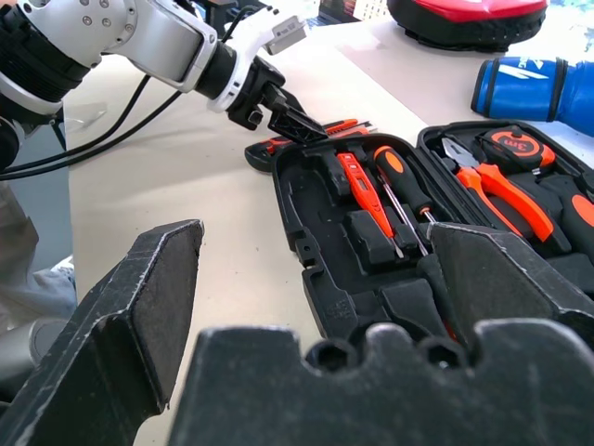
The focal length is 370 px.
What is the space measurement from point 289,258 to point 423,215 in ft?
0.386

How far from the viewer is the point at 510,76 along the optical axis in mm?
398

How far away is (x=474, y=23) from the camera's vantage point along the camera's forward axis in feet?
1.610

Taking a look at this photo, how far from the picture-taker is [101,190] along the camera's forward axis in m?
0.333

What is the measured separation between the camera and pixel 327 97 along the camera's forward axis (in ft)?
1.466

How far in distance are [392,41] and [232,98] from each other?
369 millimetres

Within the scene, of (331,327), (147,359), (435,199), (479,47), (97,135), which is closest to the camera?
(147,359)

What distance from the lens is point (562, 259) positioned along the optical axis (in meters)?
0.268

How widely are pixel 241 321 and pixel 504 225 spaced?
0.701ft

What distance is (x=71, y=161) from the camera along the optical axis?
1.164ft

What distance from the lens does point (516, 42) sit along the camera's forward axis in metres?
0.536

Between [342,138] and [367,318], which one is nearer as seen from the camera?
[367,318]

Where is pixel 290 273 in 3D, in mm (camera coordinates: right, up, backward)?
(-2, -40, -278)

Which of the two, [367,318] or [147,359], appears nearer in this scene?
[147,359]

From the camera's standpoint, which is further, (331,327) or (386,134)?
(386,134)

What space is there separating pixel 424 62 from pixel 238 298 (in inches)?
17.27

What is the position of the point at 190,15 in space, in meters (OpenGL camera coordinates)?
(-0.076, 0.153, -0.272)

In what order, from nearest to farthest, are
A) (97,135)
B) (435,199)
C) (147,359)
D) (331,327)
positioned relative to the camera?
(147,359)
(331,327)
(435,199)
(97,135)

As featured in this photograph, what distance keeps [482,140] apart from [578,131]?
119 millimetres

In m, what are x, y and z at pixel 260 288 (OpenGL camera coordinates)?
(-0.024, -0.050, -0.268)

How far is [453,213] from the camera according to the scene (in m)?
0.300

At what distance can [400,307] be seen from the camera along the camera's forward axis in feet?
0.784

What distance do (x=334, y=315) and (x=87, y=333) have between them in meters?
0.194
